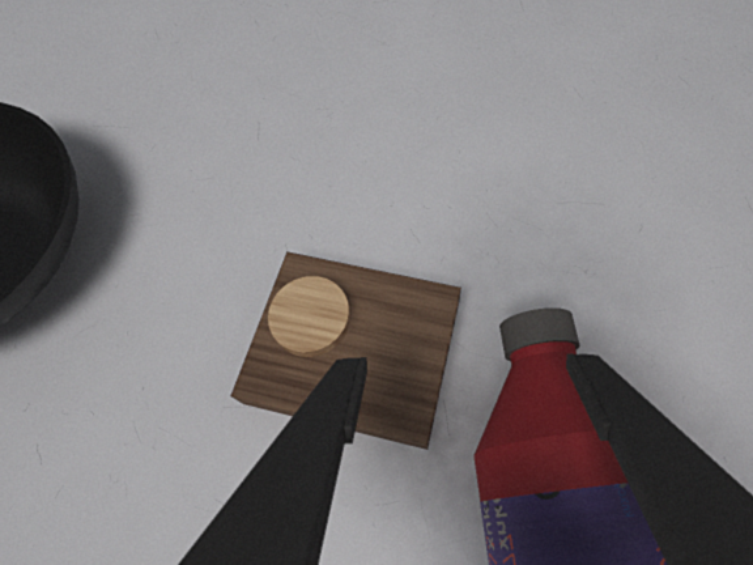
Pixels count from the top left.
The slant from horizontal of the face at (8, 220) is 0°.
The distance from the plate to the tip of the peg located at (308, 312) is 0.7 cm.
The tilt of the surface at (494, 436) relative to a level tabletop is 66°.
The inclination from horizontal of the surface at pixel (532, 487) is 35°.
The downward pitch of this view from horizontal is 66°.
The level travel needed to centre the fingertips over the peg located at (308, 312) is 7.4 cm.
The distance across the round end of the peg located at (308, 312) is 3.5 cm.
